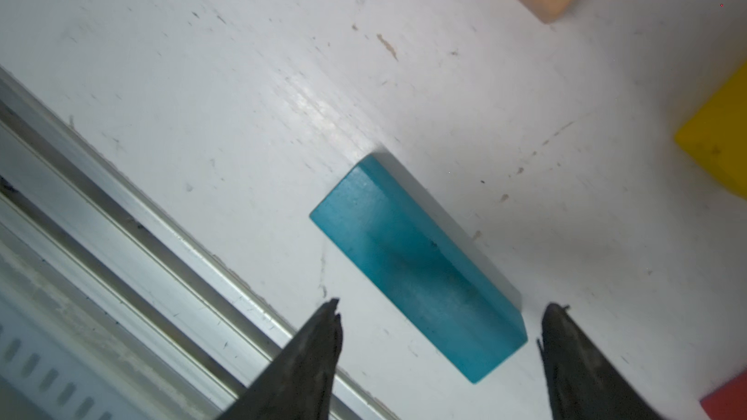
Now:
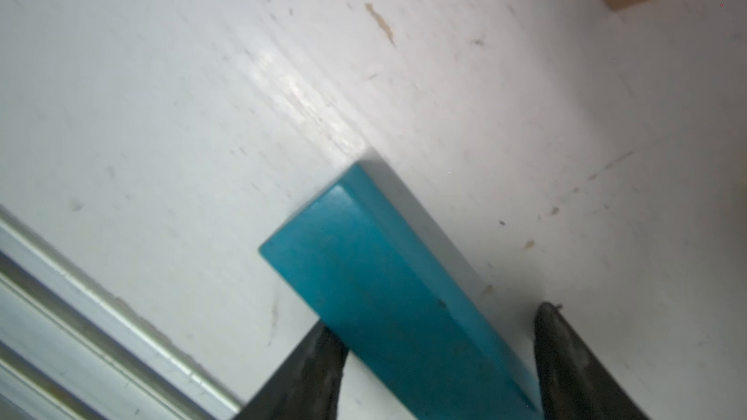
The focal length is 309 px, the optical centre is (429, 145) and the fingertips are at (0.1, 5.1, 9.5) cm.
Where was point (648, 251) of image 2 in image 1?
[594, 197]
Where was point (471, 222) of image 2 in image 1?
[460, 182]
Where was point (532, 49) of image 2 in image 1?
[492, 55]
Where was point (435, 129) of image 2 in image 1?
[429, 116]
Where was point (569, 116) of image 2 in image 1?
[523, 99]
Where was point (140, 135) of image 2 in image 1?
[232, 134]
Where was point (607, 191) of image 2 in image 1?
[557, 153]
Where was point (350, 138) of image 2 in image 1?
[371, 127]
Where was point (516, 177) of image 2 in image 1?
[490, 146]
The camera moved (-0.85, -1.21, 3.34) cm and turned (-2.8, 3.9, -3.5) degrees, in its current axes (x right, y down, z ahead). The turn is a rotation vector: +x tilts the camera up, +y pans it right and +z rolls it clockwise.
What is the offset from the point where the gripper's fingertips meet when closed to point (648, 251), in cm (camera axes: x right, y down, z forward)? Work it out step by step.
Match in image 1: (594, 197)
Lens distortion: small
Without the rotation = (594, 197) rotated by (2.8, -3.9, 3.5) degrees = (564, 189)
Disparity in x = 564 − 648 = -84 px
Pixels from centre = 564 − 429 = 135 px
Depth = (focal length × move right − pixels from centre × move ahead) / disparity = (309 × (-0.85) − 135 × 3.34) / (-84) = (-262.65 − 450.9) / (-84) = -713.55 / (-84) = 8.5 cm
Right of the camera ≈ 6.0 cm
Down from the camera ≈ 2.7 cm
From the fingertips = (right, down, depth) − fingertips = (6.0, 2.7, 8.5) − (0.1, 5.1, 9.5) = (5.9, -2.4, -1.0) cm
Between the fingers? no
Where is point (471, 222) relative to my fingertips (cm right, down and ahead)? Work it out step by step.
Match in image 1: (460, 182)
Lens distortion: small
Without the rotation = (460, 182) rotated by (2.8, -3.9, 3.5) degrees = (437, 168)
Disparity in y = 168 − 222 = -54 px
Pixels from centre = 168 − 145 = 23 px
Depth = (focal length × move down − pixels from centre × move ahead) / disparity = (309 × (-1.21) − 23 × 3.34) / (-54) = (-373.89 − 76.82) / (-54) = -450.71 / (-54) = 8.3 cm
Right of the camera ≈ 1.1 cm
Down from the camera ≈ 1.9 cm
From the fingertips = (right, down, depth) − fingertips = (1.1, 1.9, 8.3) − (0.1, 5.1, 9.5) = (1.0, -3.2, -1.2) cm
Between the fingers? no
